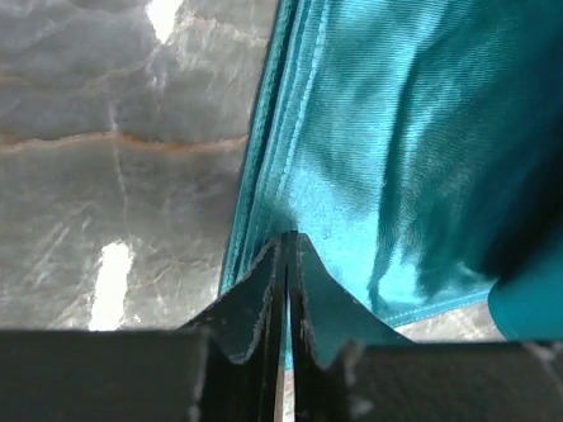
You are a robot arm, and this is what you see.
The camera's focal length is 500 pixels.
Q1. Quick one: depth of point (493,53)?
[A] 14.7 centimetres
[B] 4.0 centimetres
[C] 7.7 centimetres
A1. [A] 14.7 centimetres

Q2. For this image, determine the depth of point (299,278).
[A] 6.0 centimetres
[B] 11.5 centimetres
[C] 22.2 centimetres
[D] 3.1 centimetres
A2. [B] 11.5 centimetres

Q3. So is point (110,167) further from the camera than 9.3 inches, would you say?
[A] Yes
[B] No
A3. [B] No

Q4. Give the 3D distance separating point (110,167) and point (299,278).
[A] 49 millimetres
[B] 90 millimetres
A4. [A] 49 millimetres

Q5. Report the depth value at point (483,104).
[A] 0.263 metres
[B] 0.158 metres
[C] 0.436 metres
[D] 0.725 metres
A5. [B] 0.158 metres

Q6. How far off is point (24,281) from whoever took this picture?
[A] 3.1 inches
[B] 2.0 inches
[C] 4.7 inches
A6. [C] 4.7 inches

